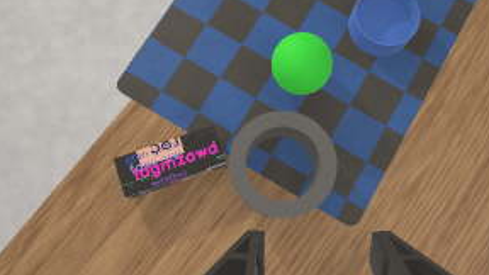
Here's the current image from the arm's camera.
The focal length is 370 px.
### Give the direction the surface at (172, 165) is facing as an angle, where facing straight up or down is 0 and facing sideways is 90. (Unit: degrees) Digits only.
0

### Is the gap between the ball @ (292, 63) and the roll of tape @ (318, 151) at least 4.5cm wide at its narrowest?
Nope

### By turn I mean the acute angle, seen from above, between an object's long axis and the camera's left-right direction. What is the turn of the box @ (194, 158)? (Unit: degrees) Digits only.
19

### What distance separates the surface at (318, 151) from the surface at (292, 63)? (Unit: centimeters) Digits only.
9.3

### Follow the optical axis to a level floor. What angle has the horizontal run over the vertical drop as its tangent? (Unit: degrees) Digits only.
12

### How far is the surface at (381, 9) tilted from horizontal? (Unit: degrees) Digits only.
0

